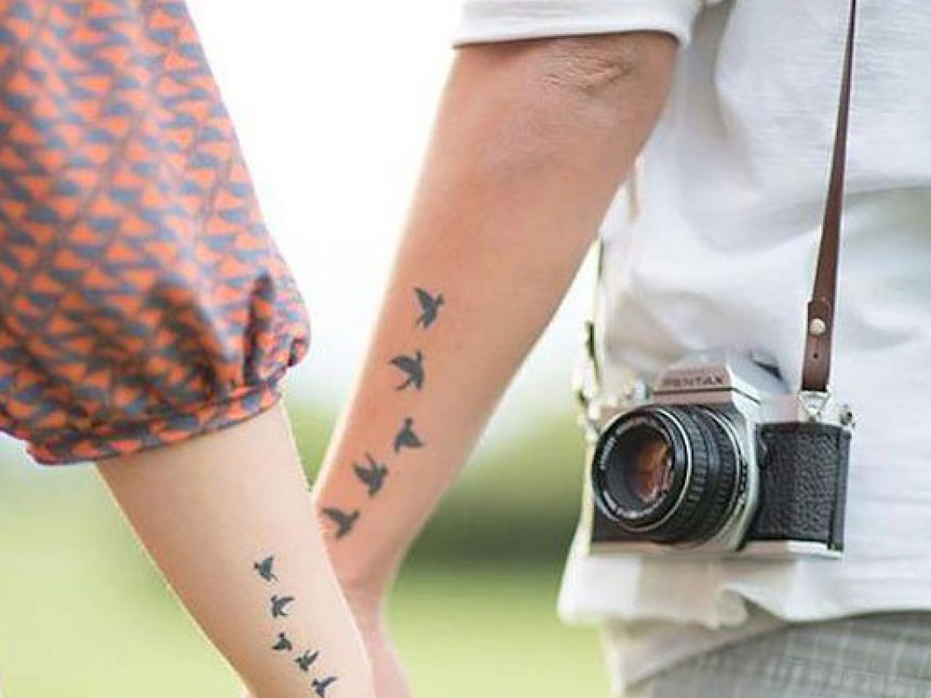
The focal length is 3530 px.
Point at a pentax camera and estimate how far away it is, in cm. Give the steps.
Pixel: (721, 465)
Endpoints: (589, 468), (846, 465)
Size in the image = √((846 − 589)² + (468 − 465)²) = 257 px
Actual size ≈ 13.5 cm
Distance = focal length × actual size ÷ size in the image = 3530 × 13.5 ÷ 257 = 185.4 cm
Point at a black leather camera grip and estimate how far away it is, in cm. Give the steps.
Pixel: (802, 482)
Endpoints: (798, 539), (806, 422)
Size in the image = √((806 − 798)² + (539 − 422)²) = 117 px
Actual size ≈ 6.1 cm
Distance = focal length × actual size ÷ size in the image = 3530 × 6.1 ÷ 117 = 184.0 cm
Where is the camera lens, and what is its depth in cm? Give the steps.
Pixel: (669, 472)
Endpoints: (591, 469), (745, 476)
Size in the image = √((745 − 591)² + (476 − 469)²) = 154 px
Actual size ≈ 8.1 cm
Distance = focal length × actual size ÷ size in the image = 3530 × 8.1 ÷ 154 = 185.7 cm
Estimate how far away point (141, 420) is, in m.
1.586
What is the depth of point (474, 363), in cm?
194.3
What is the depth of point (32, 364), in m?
1.573
